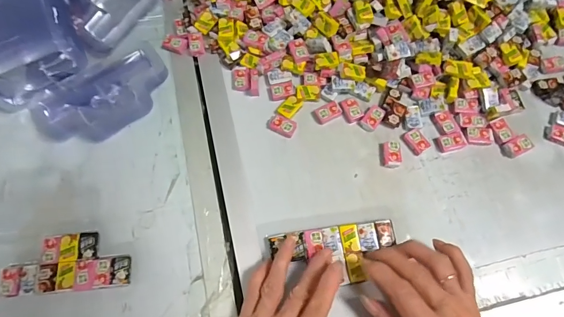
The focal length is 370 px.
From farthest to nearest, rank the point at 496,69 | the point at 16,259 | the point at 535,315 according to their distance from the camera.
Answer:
the point at 496,69 > the point at 16,259 > the point at 535,315

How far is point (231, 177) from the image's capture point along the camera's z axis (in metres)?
0.38

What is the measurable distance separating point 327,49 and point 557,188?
0.890ft

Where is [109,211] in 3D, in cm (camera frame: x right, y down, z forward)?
(-17.0, 5.2, 36.4)

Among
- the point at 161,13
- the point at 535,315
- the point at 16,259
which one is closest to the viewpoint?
the point at 535,315

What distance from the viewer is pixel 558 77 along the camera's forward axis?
415mm

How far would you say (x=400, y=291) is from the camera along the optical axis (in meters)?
0.28

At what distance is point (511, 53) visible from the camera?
39.7 centimetres

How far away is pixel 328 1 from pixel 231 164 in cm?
20.4

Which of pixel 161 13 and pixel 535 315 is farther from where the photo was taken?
pixel 161 13

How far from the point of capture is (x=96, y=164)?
0.39m

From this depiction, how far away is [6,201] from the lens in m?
0.38

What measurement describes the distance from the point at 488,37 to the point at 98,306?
1.577 feet

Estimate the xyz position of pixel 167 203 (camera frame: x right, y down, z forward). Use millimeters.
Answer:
(-115, 45, 371)

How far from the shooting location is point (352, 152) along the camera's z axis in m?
0.39

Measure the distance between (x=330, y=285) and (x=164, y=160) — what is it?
8.38 inches

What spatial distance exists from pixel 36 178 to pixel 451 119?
0.44 m

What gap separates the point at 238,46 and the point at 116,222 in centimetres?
22.7

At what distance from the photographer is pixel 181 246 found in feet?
1.16

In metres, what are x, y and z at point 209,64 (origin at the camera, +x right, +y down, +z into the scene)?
(-0.084, -0.108, 0.426)

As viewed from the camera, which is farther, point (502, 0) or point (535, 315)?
point (502, 0)

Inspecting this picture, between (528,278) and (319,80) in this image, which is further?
(319,80)

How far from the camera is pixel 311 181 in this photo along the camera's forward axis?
0.37 m
